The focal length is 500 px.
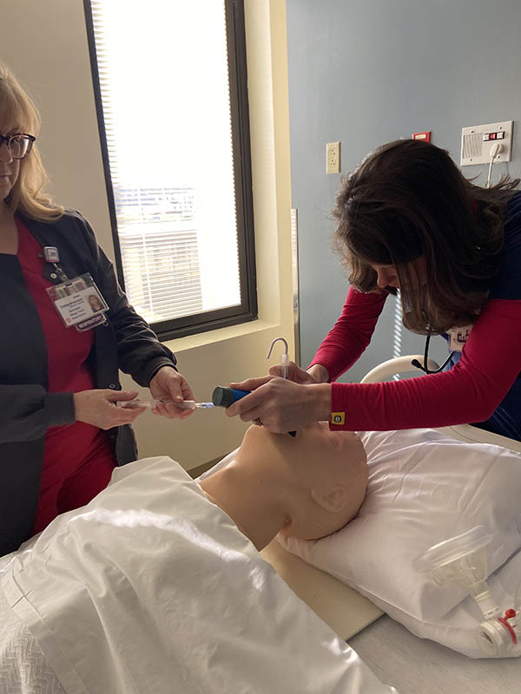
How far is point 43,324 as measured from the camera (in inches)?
47.7

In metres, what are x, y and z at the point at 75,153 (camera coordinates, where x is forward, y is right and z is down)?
(2.05, -0.75, -0.79)

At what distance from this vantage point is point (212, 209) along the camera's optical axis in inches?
110

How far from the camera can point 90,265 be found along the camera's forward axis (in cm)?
138

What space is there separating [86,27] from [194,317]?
1.41m

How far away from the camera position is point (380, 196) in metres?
1.01

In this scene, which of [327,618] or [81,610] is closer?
[81,610]

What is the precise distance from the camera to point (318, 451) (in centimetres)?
129

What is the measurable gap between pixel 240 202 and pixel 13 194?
1.72 meters

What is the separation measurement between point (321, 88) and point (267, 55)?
0.32 metres

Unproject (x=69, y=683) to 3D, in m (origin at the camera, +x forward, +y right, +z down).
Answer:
(0.77, -0.29, 0.51)

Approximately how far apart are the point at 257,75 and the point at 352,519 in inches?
91.3

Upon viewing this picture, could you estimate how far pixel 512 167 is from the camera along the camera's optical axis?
1.94 metres

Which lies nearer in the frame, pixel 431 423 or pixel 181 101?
pixel 431 423

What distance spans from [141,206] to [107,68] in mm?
611

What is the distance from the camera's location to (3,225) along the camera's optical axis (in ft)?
4.06

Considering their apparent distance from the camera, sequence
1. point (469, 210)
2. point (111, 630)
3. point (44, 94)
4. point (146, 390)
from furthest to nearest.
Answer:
point (146, 390) > point (44, 94) > point (469, 210) > point (111, 630)

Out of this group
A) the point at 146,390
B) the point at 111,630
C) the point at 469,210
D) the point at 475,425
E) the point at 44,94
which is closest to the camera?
the point at 111,630

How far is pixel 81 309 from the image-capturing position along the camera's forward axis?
1273mm

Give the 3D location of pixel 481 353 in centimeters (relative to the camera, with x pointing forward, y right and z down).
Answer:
(109, 48, 1)

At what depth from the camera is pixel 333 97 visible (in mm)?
2541

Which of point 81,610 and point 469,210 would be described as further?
point 469,210

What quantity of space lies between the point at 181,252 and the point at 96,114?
81 cm
